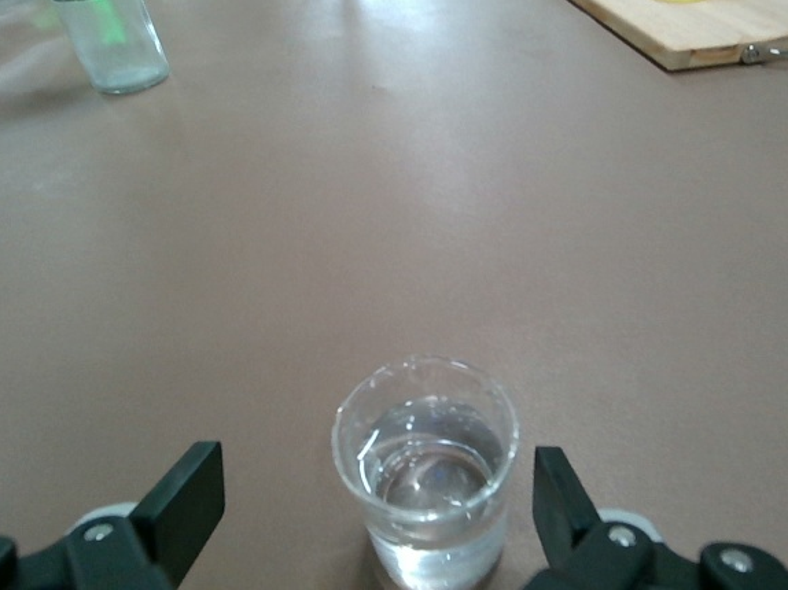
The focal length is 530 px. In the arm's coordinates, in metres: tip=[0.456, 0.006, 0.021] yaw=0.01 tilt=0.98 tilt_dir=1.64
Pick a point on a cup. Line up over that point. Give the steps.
Cup: at (426, 471)
Where the gripper would land: (383, 456)
Error right in the image ≈ 0.013 m
Error up in the image ≈ -0.003 m
Image right, in the arm's axes = (cos(yaw), sin(yaw)) = (cos(0.01), sin(0.01)) = (1.000, 0.010)
Image up, in the arm's axes = (-sin(yaw), cos(yaw)) = (-0.010, 1.000)
Move = error right × image right + error up × image up = 0.013 × (1.000, 0.010) + (-0.003) × (-0.010, 1.000) = (0.013, -0.003) m
New position = tip + move = (0.456, 0.006) + (0.013, -0.003) = (0.469, 0.003) m
Length of the move = √(0.013² + (-0.003)²) = 0.013 m
Lined up before moving (within 0.02 m)? 0.013 < 0.02, so yes
